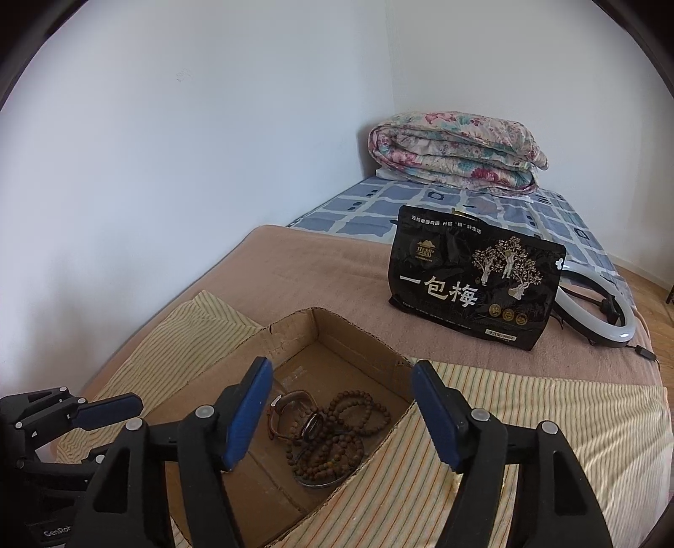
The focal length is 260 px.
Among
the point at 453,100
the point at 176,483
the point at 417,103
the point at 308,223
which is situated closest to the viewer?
the point at 176,483

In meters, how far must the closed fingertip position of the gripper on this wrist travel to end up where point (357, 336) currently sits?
0.149

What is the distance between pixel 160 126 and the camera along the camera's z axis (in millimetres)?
318

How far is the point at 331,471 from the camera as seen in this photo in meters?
0.181

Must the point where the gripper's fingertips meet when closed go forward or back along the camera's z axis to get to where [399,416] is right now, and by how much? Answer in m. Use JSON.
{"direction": "forward", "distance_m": 0.115}

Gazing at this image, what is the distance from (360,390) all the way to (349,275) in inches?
9.33

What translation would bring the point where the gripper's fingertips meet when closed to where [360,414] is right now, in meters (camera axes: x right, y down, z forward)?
(0.021, 0.091, 0.122)

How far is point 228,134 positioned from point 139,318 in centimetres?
43.4

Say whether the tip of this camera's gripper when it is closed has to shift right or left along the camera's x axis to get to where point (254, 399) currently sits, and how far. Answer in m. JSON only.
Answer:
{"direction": "left", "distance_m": 0.034}

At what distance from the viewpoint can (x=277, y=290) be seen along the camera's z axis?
444 mm

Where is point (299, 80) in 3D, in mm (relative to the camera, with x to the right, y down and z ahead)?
(-117, -628, 570)

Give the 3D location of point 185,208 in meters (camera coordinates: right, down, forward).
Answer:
(-0.311, -0.171, 0.436)

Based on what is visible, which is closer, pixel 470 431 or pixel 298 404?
pixel 470 431

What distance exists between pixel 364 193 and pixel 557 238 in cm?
68.5

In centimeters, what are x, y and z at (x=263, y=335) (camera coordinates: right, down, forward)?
(-8.7, 4.9, 28.4)

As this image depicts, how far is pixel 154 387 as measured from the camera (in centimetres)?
28.5

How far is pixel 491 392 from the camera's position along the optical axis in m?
0.250

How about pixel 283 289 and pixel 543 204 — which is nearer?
pixel 283 289

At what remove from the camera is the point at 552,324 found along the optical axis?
0.313 meters

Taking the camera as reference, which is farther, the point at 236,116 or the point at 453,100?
the point at 453,100

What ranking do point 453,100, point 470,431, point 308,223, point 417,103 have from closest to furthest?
point 470,431 → point 308,223 → point 453,100 → point 417,103

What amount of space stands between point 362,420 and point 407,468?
0.070 m

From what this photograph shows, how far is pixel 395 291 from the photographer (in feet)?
1.244

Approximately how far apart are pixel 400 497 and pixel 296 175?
775mm

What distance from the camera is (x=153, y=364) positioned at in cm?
31.7

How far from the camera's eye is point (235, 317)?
1.272ft

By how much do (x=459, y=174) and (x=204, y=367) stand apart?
1.037 meters
